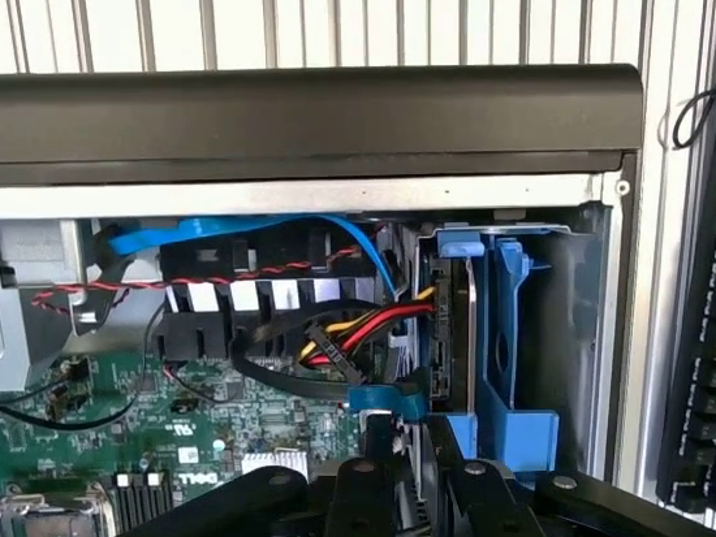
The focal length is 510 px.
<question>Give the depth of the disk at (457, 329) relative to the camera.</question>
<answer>0.203 m</answer>
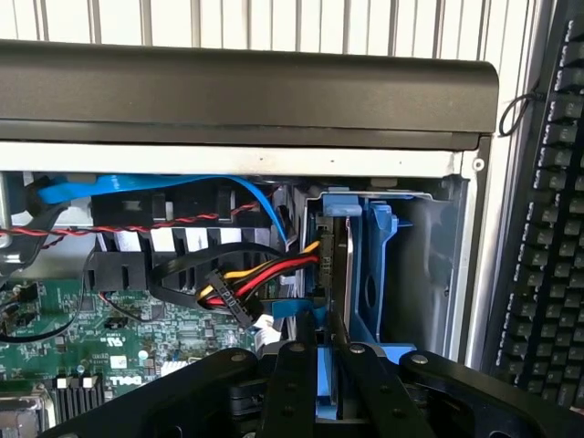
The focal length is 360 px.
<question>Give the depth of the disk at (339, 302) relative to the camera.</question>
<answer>0.177 m</answer>
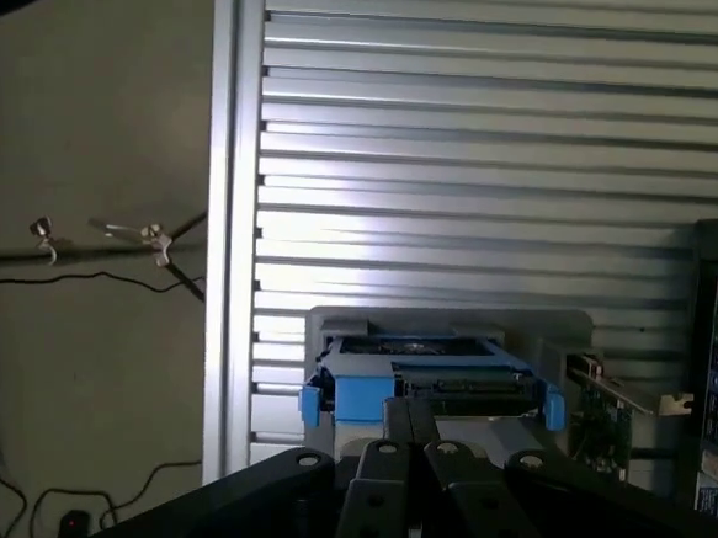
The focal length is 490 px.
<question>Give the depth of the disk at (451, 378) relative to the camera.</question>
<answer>0.222 m</answer>
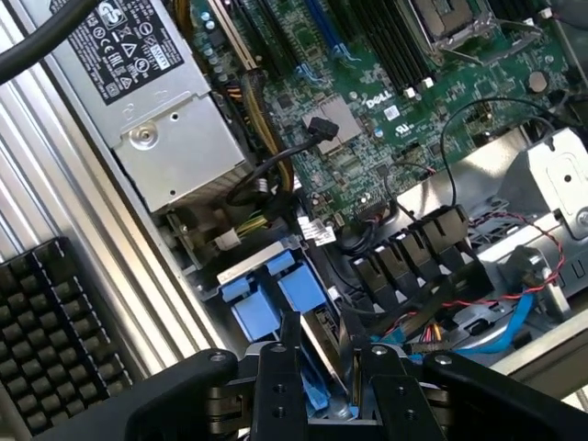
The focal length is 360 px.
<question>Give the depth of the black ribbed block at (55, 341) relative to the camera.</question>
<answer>0.339 m</answer>
